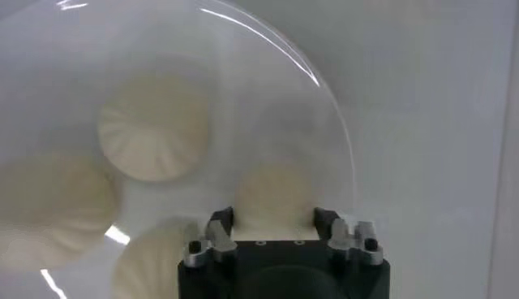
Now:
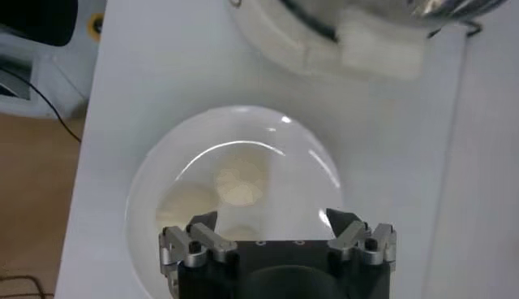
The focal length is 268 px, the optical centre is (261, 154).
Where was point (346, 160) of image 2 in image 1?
[352, 88]
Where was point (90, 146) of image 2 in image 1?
out of view
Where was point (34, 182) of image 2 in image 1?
out of view
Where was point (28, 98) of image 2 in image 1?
out of view
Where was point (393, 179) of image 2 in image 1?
[432, 117]
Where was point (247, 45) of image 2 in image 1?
out of view
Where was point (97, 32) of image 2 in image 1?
out of view
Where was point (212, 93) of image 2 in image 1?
out of view
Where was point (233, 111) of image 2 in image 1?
out of view
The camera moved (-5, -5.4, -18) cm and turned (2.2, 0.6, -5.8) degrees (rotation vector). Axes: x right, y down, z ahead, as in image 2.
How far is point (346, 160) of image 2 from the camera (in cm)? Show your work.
Same point in image 1: (352, 88)
Lens distortion: small
Corrected for the turn = (352, 88) rotated by (-2.2, -0.6, 5.8) degrees = (354, 108)
Shift in y = 108 - 160 = -52 px
Pixels from centre = 108 - 154 = -46 px
Depth = (focal length * move down - pixels from centre * move ahead) / shift = (268 * (-5.4) - (-46) * (-18)) / (-52) = (-1447.2 - 828) / (-52) = -2275.2 / (-52) = 43.8 cm
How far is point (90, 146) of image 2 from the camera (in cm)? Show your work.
Same point in image 1: out of view, so can't triangulate
Estimated depth: about 34.7 cm
